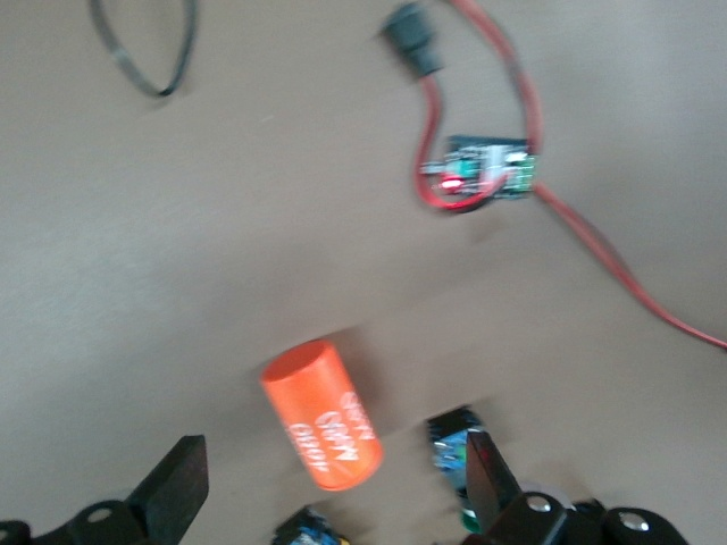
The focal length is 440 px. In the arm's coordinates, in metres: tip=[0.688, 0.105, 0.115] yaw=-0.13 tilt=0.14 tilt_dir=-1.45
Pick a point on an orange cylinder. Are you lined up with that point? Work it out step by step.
Orange cylinder: pixel (307, 383)
Where the gripper would land: (344, 331)
Gap right in the image ≈ -0.021 m
Gap up in the image ≈ -0.016 m
Image right, in the arm's axes = (cos(yaw), sin(yaw)) = (cos(-0.13), sin(-0.13)) = (0.992, -0.130)
Image up, in the arm's axes = (-sin(yaw), cos(yaw)) = (0.130, 0.992)
Move = gap right × image right + gap up × image up = -0.021 × (0.992, -0.130) + (-0.016) × (0.130, 0.992) = (-0.023, -0.013) m
Target = tip + move = (0.688, 0.105) + (-0.023, -0.013) = (0.665, 0.092) m
Distance to move = √((-0.023)² + (-0.013)²) = 0.026 m
Lined up (within 0.02 m)? 0.026 ≥ 0.02, so no
